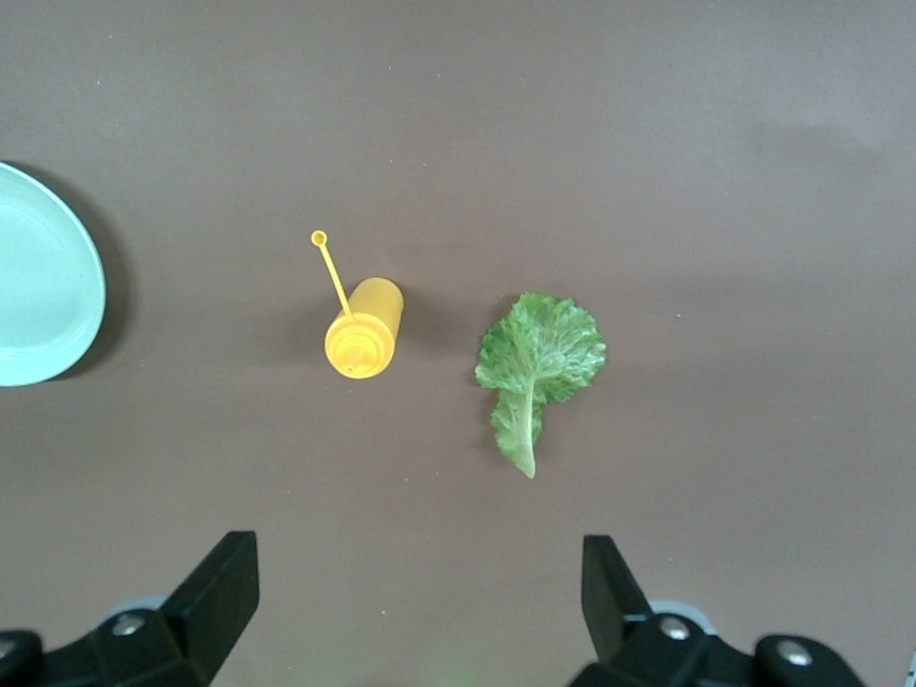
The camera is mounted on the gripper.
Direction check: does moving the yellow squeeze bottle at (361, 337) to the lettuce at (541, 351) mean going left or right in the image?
right
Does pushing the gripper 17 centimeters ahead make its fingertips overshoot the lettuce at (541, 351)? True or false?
false
